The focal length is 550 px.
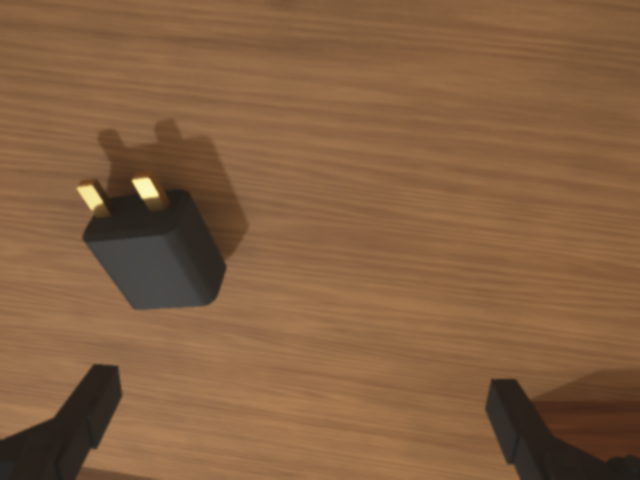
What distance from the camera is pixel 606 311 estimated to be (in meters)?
0.218

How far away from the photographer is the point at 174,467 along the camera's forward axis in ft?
1.273

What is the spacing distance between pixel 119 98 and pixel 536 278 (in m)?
0.162

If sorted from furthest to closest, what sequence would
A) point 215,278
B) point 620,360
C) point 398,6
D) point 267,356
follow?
1. point 267,356
2. point 620,360
3. point 215,278
4. point 398,6

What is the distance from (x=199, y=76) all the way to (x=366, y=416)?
0.209 metres

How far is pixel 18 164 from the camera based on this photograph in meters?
0.200

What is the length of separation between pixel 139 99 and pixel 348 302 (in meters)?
0.116

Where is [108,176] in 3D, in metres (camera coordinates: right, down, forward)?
(-0.078, -0.023, 0.198)

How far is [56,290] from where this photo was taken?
25.3 cm

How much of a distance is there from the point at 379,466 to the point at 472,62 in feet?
0.883

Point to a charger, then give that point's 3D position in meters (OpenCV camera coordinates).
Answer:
[154, 244], at (-0.057, 0.002, 0.185)

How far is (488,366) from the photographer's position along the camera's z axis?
0.830ft

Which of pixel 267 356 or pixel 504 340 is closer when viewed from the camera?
pixel 504 340

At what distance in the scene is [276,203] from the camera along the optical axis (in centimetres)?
19.8

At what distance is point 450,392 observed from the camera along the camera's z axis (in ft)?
0.895

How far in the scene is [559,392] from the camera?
0.261 meters

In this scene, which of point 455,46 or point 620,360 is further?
point 620,360

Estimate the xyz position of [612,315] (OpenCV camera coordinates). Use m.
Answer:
(0.115, 0.030, 0.219)
